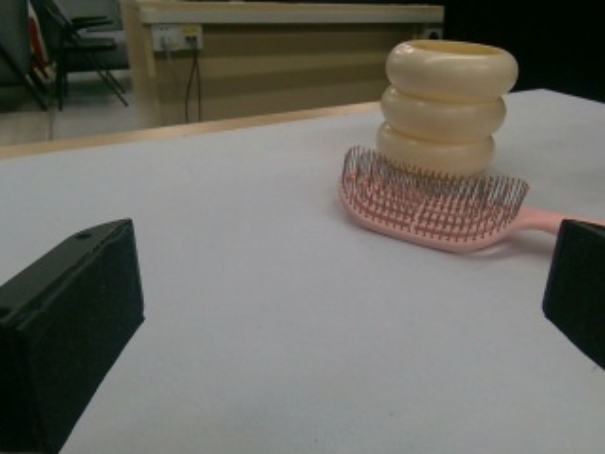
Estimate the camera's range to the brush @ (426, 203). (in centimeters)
29.7
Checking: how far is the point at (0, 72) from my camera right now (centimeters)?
241.7
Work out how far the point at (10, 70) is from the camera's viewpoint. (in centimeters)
245.0
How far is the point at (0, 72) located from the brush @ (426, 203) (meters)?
2.984
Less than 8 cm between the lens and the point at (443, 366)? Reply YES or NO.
NO
